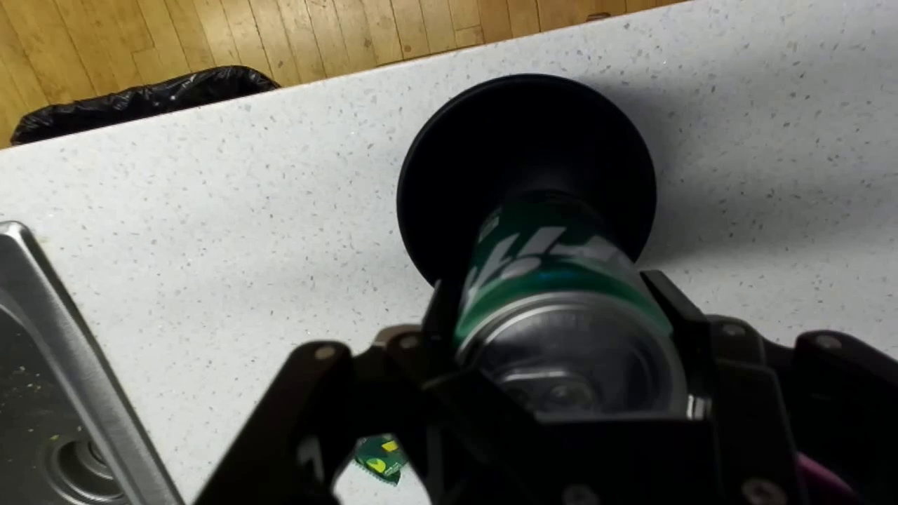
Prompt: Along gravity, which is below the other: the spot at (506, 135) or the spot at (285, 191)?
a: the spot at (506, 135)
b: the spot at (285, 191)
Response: b

